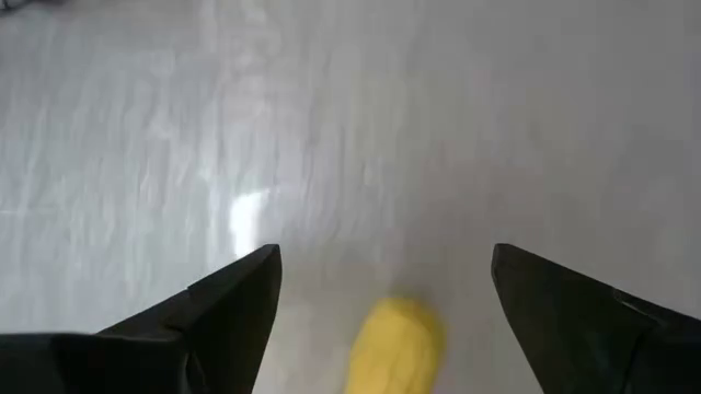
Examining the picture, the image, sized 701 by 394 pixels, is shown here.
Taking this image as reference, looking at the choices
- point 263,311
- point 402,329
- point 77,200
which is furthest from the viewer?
point 77,200

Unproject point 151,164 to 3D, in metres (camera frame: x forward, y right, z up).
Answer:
(0.194, -0.111, 0.020)

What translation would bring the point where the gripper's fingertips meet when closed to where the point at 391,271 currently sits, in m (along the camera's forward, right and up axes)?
(0.086, 0.011, -0.020)

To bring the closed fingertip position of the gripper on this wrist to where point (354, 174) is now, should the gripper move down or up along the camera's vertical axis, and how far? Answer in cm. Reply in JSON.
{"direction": "up", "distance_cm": 3.4}

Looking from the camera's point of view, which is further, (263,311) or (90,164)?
(90,164)

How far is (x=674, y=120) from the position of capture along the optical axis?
21.2 cm

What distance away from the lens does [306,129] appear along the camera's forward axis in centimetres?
19.9

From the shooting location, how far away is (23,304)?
184 millimetres

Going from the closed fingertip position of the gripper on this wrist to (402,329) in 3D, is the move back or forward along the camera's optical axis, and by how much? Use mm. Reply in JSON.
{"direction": "forward", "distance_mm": 44}

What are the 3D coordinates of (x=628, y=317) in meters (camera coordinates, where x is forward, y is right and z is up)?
(0.062, 0.048, -0.021)

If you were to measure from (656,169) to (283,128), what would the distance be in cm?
22.1

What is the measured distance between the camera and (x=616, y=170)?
0.208m

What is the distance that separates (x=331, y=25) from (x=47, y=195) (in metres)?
0.182

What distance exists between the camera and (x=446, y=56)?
20.7cm

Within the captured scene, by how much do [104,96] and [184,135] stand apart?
0.050 meters

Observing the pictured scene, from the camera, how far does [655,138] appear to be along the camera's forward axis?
8.28 inches

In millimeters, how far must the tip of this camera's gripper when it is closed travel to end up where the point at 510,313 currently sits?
37

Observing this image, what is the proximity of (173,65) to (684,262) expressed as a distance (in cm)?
31.5

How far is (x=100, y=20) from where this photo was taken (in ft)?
0.651

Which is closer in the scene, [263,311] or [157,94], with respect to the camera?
[263,311]

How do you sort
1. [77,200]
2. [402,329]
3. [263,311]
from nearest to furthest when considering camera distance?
1. [263,311]
2. [402,329]
3. [77,200]

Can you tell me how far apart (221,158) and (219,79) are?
0.045 metres

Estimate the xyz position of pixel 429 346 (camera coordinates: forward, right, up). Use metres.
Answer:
(0.158, 0.034, -0.065)

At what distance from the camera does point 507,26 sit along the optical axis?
0.690 ft

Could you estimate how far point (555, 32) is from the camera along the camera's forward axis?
21.2cm

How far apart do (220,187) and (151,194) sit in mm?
37

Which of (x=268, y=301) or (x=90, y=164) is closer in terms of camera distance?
(x=268, y=301)
